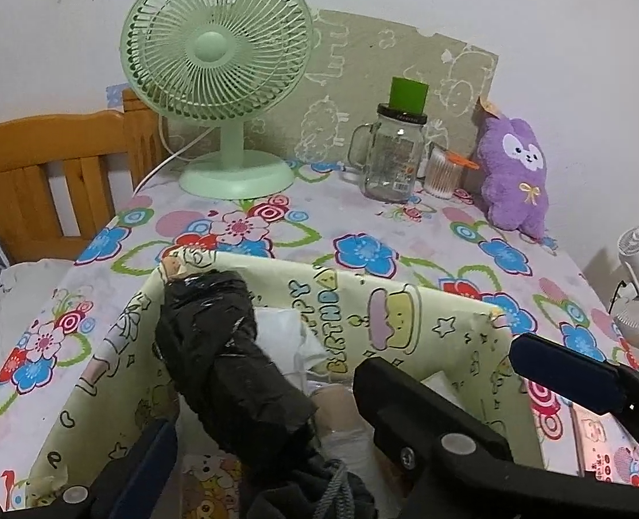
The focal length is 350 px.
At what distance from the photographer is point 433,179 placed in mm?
582

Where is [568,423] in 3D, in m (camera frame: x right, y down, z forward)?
(0.231, 0.132, 0.236)

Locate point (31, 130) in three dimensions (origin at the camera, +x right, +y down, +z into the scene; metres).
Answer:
(-0.563, -0.303, 0.509)

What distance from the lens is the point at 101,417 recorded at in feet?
0.381

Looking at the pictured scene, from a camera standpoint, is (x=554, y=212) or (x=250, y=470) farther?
(x=554, y=212)

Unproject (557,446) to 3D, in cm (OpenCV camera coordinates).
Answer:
(20.5, 14.2, 21.6)

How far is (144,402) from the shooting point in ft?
0.491

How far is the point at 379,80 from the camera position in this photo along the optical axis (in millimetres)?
555

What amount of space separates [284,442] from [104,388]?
0.081 m

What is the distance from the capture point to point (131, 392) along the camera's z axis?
0.140 m

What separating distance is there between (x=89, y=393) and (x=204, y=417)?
0.166 feet

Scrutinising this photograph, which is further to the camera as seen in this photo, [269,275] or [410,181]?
[410,181]

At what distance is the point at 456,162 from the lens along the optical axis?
526 mm

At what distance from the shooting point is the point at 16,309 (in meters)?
0.355

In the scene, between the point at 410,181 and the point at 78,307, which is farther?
the point at 410,181

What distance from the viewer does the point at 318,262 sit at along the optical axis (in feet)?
1.216

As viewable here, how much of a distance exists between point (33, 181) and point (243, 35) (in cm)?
59.5

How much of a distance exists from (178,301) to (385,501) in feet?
0.496

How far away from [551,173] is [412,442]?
0.776 metres

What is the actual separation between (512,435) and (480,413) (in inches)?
1.23

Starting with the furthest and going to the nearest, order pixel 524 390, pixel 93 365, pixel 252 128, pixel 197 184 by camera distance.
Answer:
pixel 252 128, pixel 197 184, pixel 524 390, pixel 93 365

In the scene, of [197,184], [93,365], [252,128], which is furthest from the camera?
[252,128]

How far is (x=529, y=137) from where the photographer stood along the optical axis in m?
0.545
